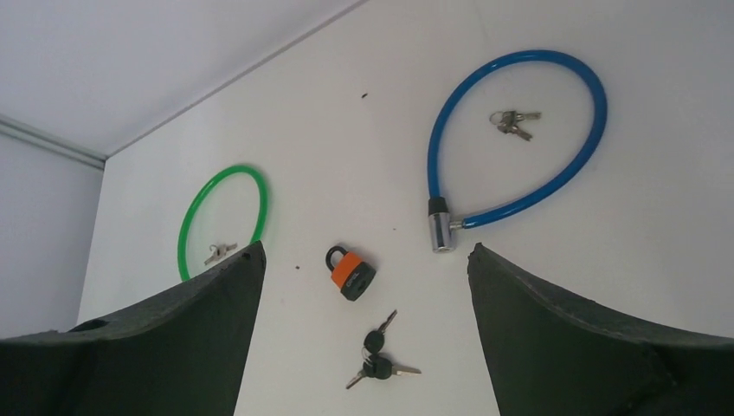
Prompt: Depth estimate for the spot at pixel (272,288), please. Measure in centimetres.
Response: approximately 51.2 centimetres

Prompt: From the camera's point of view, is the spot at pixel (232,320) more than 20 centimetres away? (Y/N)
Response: N

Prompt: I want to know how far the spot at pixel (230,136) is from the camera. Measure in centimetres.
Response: approximately 65.9 centimetres

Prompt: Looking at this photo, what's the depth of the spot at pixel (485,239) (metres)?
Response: approximately 0.392 metres

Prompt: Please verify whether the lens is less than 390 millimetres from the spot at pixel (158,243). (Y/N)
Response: N

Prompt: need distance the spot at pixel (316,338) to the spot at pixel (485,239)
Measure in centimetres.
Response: approximately 23.4 centimetres

